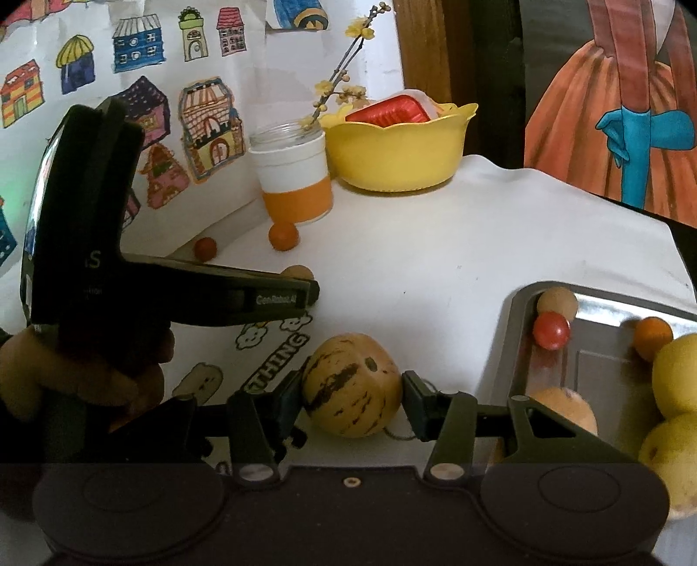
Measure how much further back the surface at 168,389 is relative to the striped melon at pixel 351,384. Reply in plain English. It's 7.9 centimeters farther away.
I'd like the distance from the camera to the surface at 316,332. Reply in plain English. Depth: 22.5 centimeters.
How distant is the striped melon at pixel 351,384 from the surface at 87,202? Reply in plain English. The distance is about 11.3 centimeters.
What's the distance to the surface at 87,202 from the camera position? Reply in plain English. 7.5 centimeters, roughly.
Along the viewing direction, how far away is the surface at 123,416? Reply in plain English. I'd say 10.9 centimeters.
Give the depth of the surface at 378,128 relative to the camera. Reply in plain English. It's about 29.2 centimeters away.
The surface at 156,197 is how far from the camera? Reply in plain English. About 24.7 centimeters.
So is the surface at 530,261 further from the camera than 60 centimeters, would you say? nope
